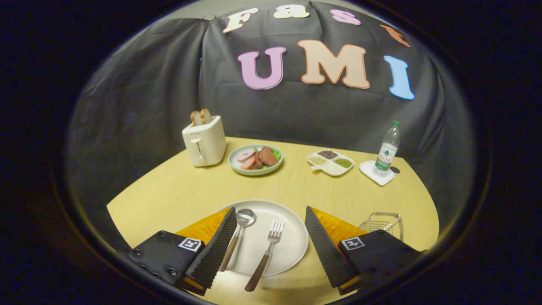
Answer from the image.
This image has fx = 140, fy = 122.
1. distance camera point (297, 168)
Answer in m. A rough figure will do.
It's roughly 0.51 m from the lens.
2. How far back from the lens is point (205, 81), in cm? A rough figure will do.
Roughly 77 cm from the viewpoint.
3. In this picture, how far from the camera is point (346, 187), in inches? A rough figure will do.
About 15 in from the camera.
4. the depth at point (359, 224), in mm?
It's about 257 mm away.
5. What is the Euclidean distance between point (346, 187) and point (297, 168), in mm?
I get 198 mm.
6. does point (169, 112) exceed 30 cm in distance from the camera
Yes.
